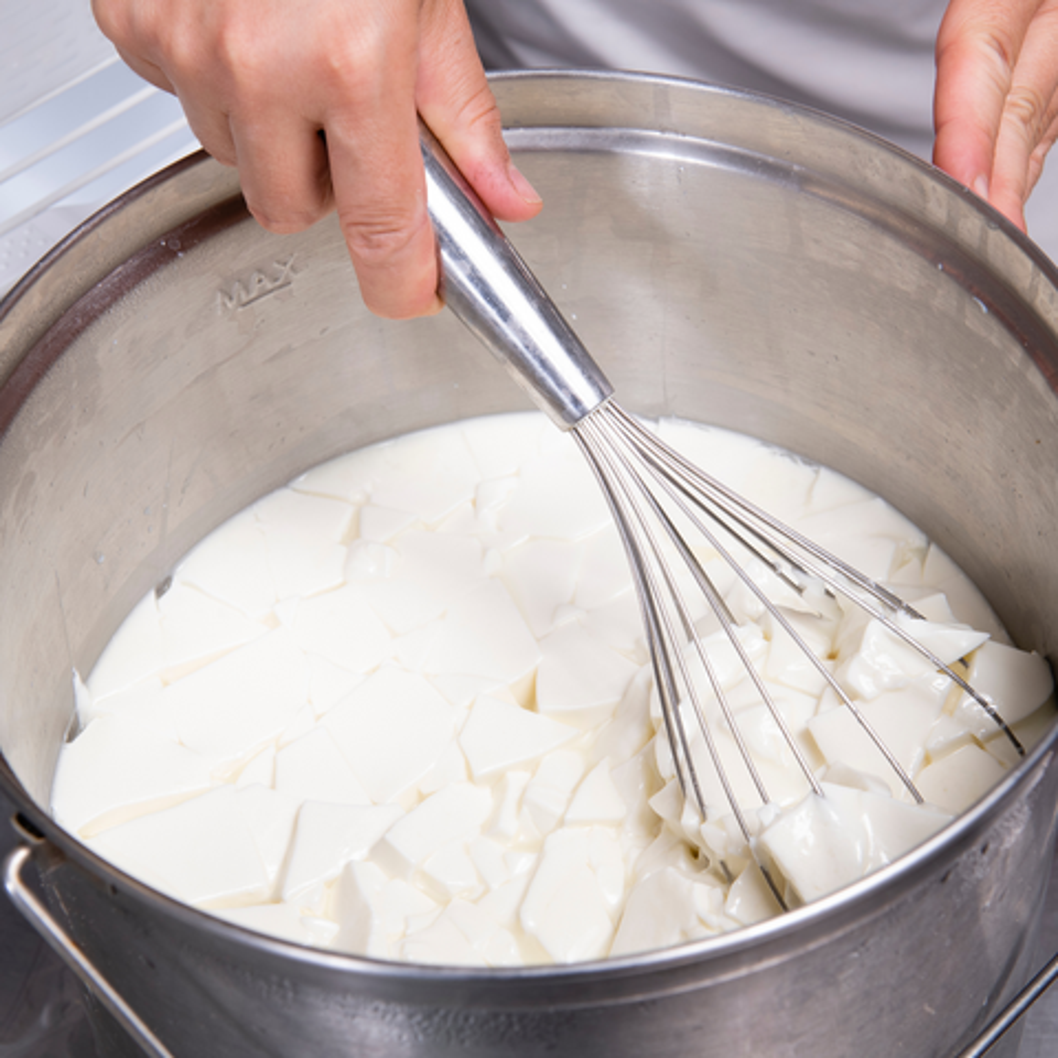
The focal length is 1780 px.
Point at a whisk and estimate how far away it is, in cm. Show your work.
Position in the image: (657, 508)
Opposite edges: (426, 131), (915, 799)
Size in pixels = sqrt((915 - 426)^2 + (799 - 131)^2) = 828 px
Physical size: about 20.9 cm
Distance from the camera = focal length * physical size / size in pixels = 1780 * 20.9 / 828 = 44.9 cm
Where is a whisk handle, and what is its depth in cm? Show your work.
Position in the image: (505, 298)
Opposite edges: (419, 122), (580, 419)
Size in pixels = sqrt((580 - 419)^2 + (419 - 122)^2) = 338 px
Physical size: about 8.1 cm
Distance from the camera = focal length * physical size / size in pixels = 1780 * 8.1 / 338 = 42.7 cm
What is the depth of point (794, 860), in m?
0.412
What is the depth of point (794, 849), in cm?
41.2
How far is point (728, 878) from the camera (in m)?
0.433
